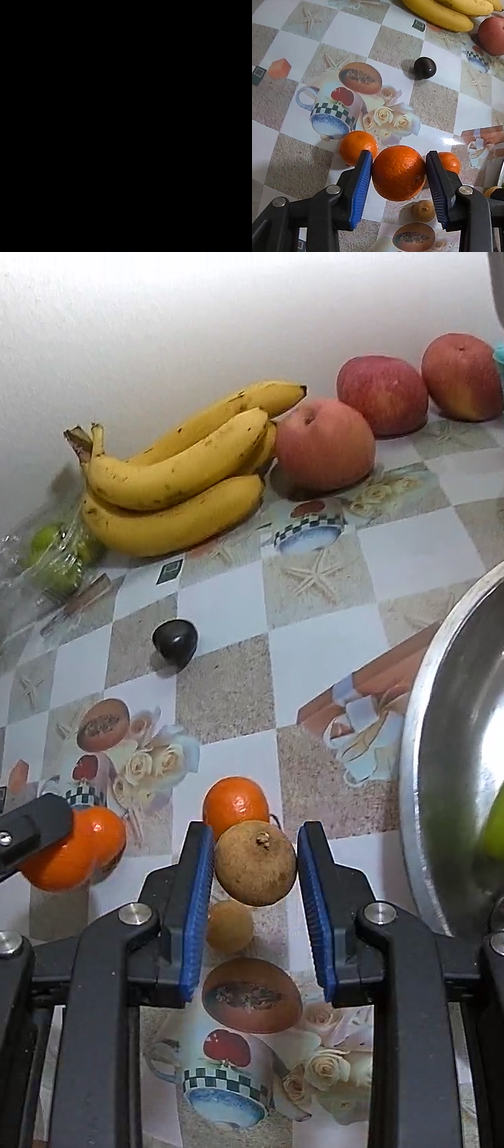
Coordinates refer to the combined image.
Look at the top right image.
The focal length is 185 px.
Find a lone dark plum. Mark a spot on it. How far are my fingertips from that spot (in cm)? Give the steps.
Where the fingertips would meet: pixel (396, 154), depth ~ 13.1 cm
Lone dark plum: pixel (424, 68), depth ~ 22.4 cm
Forward = object depth - fingertip depth = 22.4 - 13.1 = 9.3 cm
Right of the fingertips ~ 3.5 cm
Down from the fingertips ~ -8.2 cm
Straight-line distance = sqrt(forward**2 + right**2 + down**2) = sqrt(9.3**2 + 3.5**2 + (-8.2)**2) = 12.9 cm
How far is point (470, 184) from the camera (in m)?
0.22
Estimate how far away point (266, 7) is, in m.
0.20
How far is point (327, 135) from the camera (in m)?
0.19
